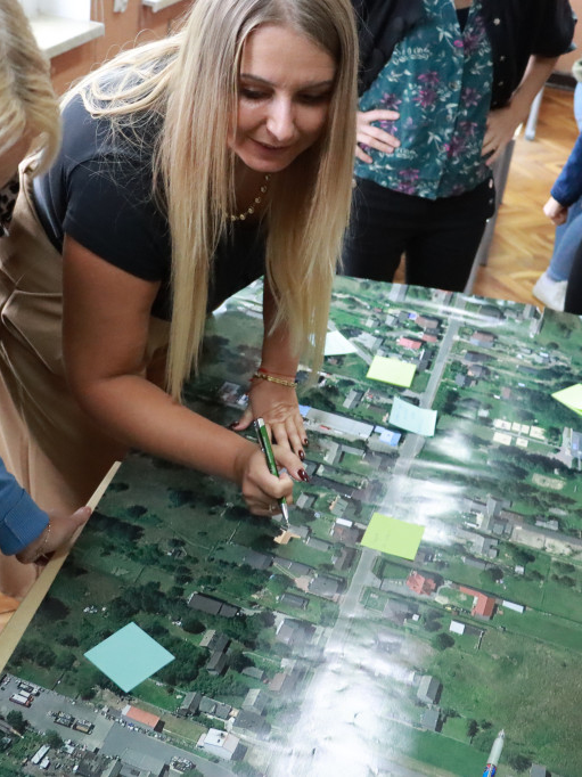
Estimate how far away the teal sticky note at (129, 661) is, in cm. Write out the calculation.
Edge pixels: (84, 654), (174, 658)
Actual size ≈ 10.8 cm
Apparent size = √((174 − 84)² + (658 − 654)²) = 90 px
Focal length ≈ 850 px
Distance = focal length × actual size ÷ apparent size = 850 × 10.8 ÷ 90 = 102.0 cm
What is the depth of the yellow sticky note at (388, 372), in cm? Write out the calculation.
Edge pixels: (369, 365), (413, 377)
Actual size ≈ 8.4 cm
Apparent size = √((413 − 369)² + (377 − 365)²) = 46 px
Distance = focal length × actual size ÷ apparent size = 850 × 8.4 ÷ 46 = 155.2 cm
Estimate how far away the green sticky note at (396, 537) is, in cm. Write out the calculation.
Edge pixels: (365, 529), (419, 544)
Actual size ≈ 8.1 cm
Apparent size = √((419 − 365)² + (544 − 529)²) = 56 px
Distance = focal length × actual size ÷ apparent size = 850 × 8.1 ÷ 56 = 122.9 cm
